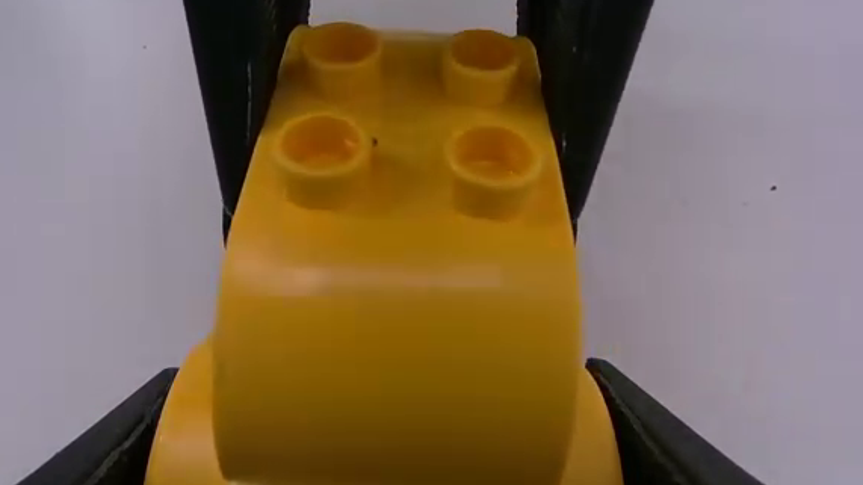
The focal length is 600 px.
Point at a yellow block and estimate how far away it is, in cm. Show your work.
Location: (398, 337)
Endpoints: (229, 247), (574, 271)
Apparent size = sqrt((574 - 229)^2 + (271 - 247)^2) = 346 px
True size ≈ 3.5 cm
Depth = focal length * true size / apparent size = 600 * 3.5 / 346 = 6.1 cm
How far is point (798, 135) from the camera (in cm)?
15.1
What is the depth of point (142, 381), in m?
0.106
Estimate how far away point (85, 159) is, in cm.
14.0
